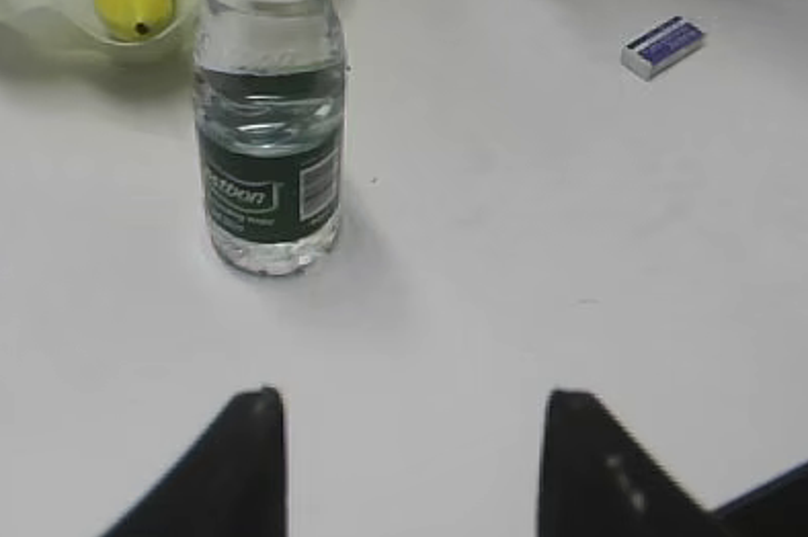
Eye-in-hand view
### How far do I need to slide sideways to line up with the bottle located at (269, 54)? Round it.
Roughly 5 centimeters to the left.

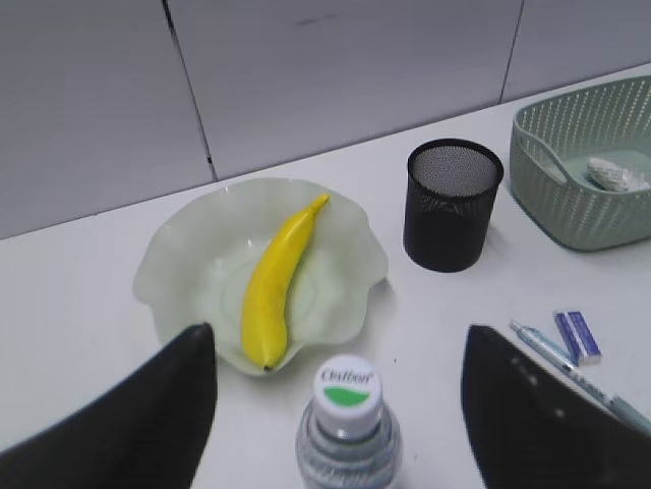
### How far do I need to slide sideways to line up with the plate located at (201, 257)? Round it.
Roughly 12 centimeters to the left.

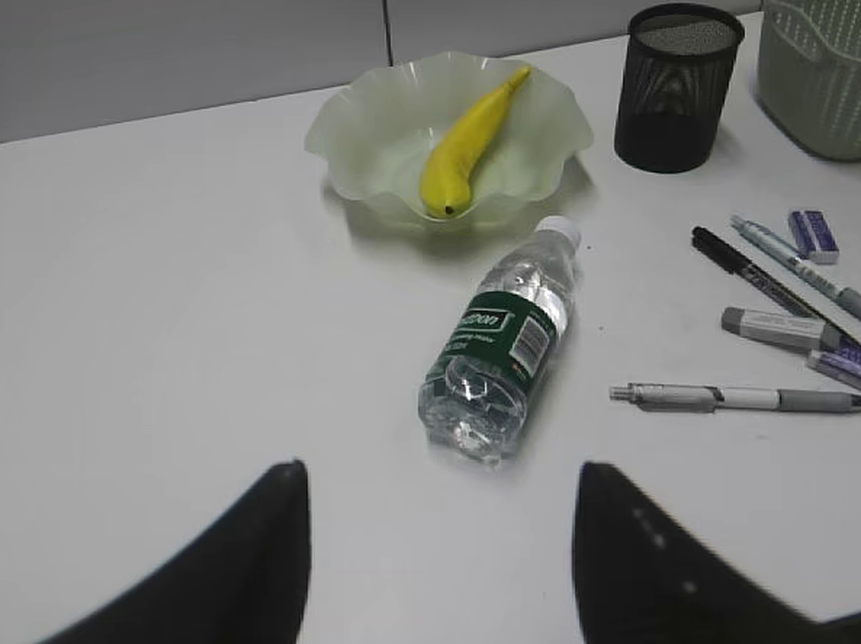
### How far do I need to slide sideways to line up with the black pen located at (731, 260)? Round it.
Roughly 20 centimeters to the right.

